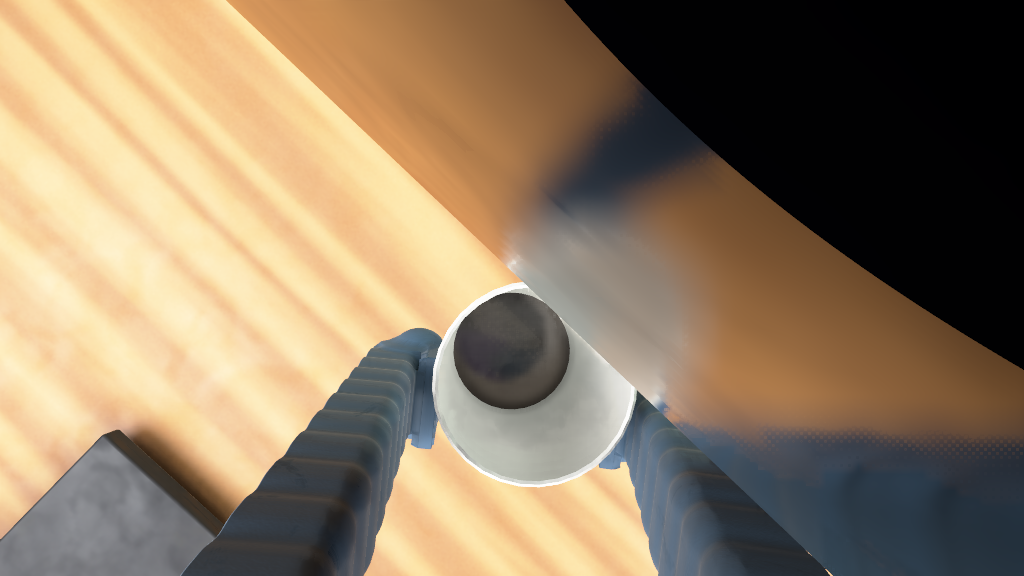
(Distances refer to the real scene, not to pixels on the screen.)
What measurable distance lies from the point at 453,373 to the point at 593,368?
0.072 meters

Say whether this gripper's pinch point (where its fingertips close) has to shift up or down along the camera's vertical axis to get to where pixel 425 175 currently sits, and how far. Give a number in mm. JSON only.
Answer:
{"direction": "up", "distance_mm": 63}

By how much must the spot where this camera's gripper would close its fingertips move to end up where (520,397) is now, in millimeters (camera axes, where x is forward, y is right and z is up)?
(51, 1, -10)

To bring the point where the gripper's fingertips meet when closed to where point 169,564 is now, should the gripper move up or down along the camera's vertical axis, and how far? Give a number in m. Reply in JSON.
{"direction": "down", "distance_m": 0.129}

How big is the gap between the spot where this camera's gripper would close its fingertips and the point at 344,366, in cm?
20.6

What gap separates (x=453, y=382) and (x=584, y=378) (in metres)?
0.060

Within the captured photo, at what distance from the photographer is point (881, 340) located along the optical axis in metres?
0.020

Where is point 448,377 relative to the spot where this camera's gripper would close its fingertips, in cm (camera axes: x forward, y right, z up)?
(-1.7, -3.1, 1.0)

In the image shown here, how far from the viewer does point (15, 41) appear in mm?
455

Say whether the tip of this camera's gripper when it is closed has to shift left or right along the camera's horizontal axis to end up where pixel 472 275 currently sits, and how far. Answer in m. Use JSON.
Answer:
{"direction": "left", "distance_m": 0.032}

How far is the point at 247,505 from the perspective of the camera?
0.393 ft

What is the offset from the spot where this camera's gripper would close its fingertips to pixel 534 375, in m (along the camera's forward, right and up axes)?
(0.051, 0.008, 0.002)

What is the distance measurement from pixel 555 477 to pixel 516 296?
139 mm

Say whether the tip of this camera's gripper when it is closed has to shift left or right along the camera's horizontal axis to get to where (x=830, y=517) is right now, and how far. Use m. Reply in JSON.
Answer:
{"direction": "right", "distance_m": 0.024}

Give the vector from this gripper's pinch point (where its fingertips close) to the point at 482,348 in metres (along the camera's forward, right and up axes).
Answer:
(0.049, -0.019, 0.016)

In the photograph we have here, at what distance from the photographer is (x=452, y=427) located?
0.757ft

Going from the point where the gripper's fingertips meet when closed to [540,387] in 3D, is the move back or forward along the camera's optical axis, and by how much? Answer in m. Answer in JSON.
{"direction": "forward", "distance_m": 0.051}

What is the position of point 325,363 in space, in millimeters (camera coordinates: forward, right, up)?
(464, -131, -53)

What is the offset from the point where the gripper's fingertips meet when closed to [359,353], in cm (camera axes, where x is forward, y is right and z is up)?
(16.7, -11.1, 0.2)

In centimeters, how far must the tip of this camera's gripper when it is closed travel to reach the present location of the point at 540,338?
5.7
